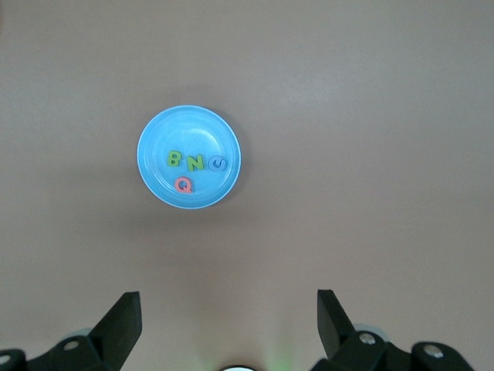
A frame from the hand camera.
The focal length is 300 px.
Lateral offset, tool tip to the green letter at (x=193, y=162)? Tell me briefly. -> Probably 9.3 cm left.
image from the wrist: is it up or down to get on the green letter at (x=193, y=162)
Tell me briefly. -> Up, in its own frame.
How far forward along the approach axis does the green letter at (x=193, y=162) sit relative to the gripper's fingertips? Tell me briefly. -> Still 43.1 cm.
